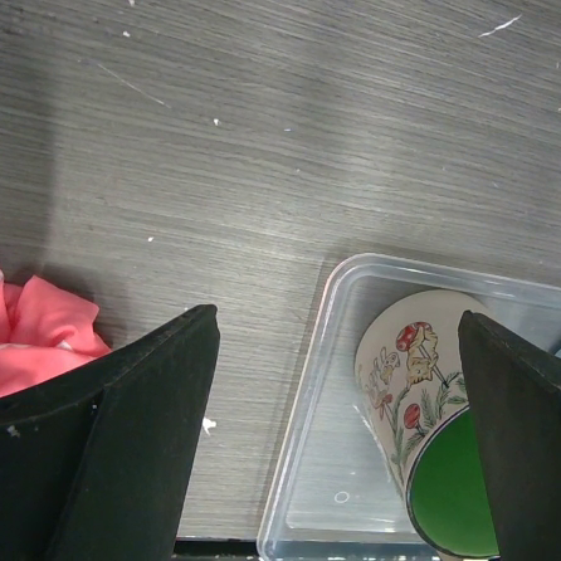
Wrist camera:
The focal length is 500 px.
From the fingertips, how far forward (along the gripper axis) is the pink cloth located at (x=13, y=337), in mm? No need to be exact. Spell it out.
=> Forty-two millimetres.
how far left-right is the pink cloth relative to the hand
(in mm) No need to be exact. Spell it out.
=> Left by one hundred sixty-three millimetres.
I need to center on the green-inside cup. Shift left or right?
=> Right.
